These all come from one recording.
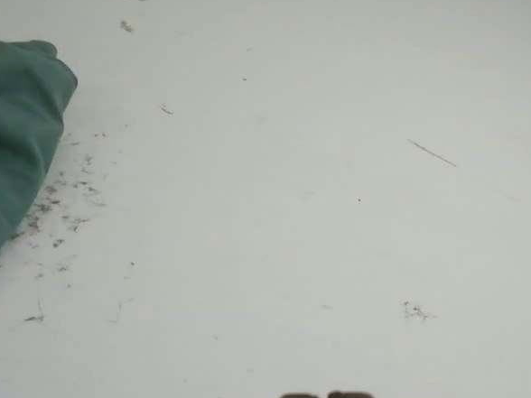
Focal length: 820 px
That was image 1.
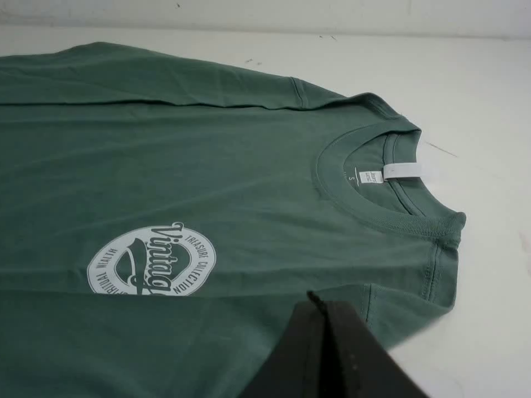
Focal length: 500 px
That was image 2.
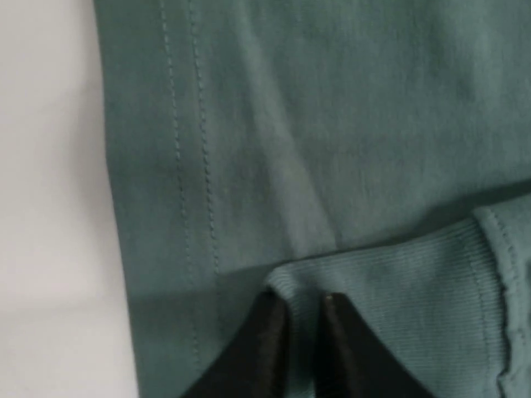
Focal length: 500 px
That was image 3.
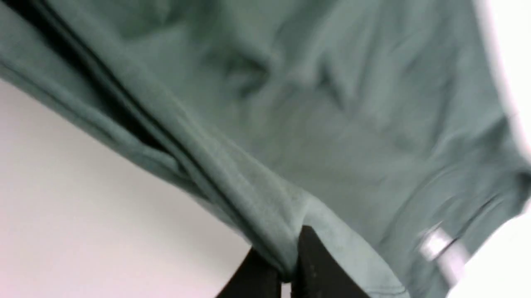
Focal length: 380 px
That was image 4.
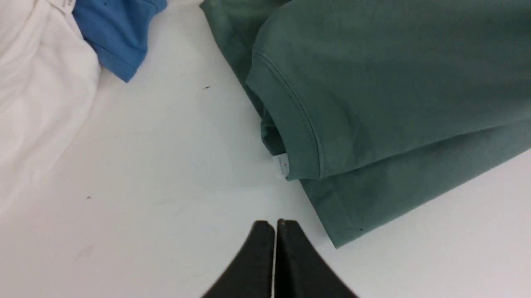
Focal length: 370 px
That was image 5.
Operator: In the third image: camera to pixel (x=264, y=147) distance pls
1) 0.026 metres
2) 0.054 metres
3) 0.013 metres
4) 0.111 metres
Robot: 4)
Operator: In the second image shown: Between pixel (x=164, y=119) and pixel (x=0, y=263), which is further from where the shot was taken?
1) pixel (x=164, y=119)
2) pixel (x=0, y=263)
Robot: 1)
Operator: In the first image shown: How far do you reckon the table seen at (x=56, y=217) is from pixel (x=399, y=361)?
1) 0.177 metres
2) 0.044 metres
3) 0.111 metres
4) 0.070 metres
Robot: 1)
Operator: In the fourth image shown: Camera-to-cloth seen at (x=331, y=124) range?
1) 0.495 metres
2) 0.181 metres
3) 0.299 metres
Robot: 3)
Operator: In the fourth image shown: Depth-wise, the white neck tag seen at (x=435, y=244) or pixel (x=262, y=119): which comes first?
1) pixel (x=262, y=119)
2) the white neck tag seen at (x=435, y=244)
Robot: 1)
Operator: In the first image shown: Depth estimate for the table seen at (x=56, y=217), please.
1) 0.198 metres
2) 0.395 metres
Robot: 2)
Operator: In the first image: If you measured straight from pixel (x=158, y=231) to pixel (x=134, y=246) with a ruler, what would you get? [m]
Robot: 0.016 metres
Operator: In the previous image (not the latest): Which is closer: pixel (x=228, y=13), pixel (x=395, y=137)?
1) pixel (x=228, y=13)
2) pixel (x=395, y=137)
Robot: 1)
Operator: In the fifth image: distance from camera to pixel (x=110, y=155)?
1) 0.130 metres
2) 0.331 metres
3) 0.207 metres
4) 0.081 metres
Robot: 2)
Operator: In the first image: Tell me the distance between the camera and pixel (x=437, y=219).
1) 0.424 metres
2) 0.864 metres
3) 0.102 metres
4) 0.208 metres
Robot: 1)
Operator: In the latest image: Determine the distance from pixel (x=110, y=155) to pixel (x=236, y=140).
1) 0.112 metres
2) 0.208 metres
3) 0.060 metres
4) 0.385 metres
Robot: 1)
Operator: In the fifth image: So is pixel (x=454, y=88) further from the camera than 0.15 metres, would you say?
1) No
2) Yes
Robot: 2)
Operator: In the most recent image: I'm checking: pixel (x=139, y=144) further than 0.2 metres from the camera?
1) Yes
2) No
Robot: 1)
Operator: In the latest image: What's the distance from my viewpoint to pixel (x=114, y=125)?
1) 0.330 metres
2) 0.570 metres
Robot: 1)
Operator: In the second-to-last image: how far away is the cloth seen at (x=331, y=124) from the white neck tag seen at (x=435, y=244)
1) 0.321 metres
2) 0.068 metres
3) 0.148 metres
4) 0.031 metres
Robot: 3)
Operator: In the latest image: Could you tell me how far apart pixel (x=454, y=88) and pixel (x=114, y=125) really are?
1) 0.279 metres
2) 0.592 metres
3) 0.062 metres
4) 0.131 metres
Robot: 1)
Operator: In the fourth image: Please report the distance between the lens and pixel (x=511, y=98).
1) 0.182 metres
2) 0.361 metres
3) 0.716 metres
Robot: 2)
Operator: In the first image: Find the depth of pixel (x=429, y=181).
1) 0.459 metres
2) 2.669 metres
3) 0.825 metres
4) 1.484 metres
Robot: 1)
